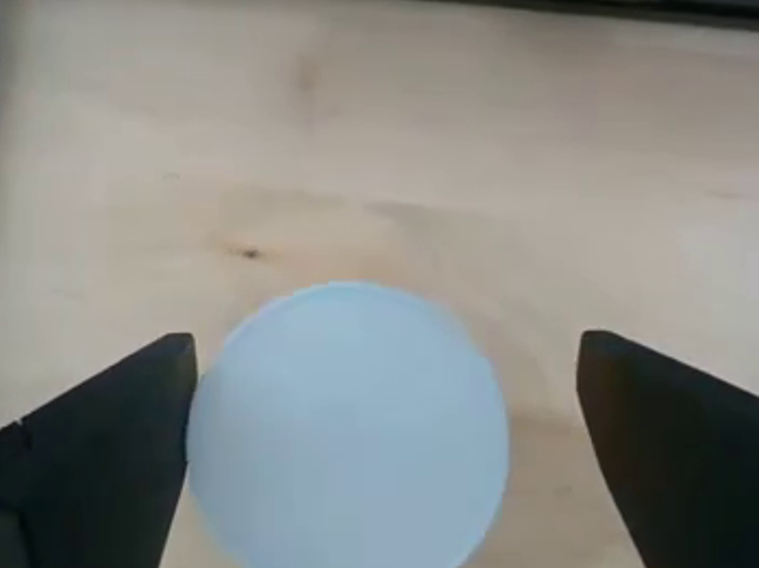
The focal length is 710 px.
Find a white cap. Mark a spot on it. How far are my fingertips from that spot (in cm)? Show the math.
Where the fingertips would meet: pixel (398, 357), depth ~ 11.0 cm
White cap: pixel (346, 449), depth ~ 9.4 cm
Ahead = object depth - fingertip depth = 9.4 - 11.0 = -1.6 cm
Right of the fingertips ~ -0.8 cm
Down from the fingertips ~ 1.0 cm
Distance = sqrt(ahead**2 + right**2 + down**2) = sqrt((-1.6)**2 + (-0.8)**2 + 1.0**2) = 2.0 cm
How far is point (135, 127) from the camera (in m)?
0.171
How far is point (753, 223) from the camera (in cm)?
16.7
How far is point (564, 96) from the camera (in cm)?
17.0
